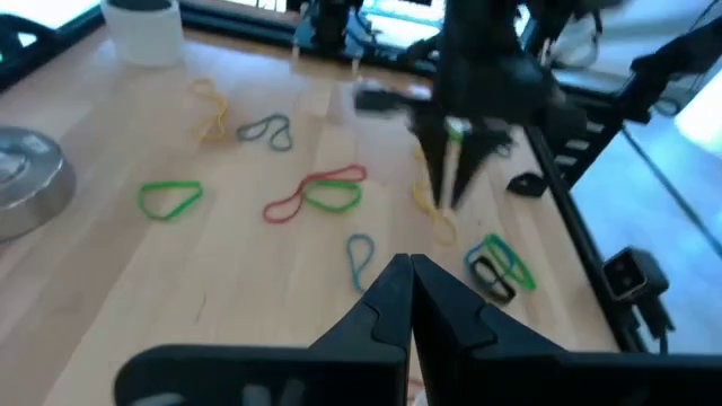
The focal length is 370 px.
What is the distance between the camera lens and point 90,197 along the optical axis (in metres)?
0.356

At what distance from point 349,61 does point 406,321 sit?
65.2 centimetres

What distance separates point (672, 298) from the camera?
5.291 feet

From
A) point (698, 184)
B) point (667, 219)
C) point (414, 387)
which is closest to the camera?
point (414, 387)

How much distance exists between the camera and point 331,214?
0.403 m

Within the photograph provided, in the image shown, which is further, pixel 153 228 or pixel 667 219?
pixel 667 219

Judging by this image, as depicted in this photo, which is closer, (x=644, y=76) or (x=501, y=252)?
(x=501, y=252)

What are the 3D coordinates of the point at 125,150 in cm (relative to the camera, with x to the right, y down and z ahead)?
(-26.9, -6.4, 40.8)

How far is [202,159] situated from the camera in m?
0.423

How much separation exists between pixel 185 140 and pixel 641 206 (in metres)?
2.428

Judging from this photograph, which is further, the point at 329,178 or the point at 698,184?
the point at 698,184

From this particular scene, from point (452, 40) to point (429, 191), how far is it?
22.1cm

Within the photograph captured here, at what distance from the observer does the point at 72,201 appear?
0.349 m

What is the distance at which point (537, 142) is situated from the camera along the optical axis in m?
0.595

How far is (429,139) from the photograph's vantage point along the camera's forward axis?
29.6 centimetres

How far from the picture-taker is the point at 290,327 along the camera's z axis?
30.7 centimetres

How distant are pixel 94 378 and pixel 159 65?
0.449 m

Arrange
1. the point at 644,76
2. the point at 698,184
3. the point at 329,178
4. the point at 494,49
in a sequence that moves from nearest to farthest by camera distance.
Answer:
the point at 494,49 < the point at 329,178 < the point at 644,76 < the point at 698,184

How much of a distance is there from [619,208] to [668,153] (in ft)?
3.343

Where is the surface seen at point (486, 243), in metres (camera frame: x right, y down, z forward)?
(0.140, 0.041, 0.418)

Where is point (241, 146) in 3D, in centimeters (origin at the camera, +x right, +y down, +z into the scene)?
(-15.1, -7.6, 45.2)

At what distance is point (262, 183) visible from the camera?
1.364ft

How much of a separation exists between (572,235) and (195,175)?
0.463 meters
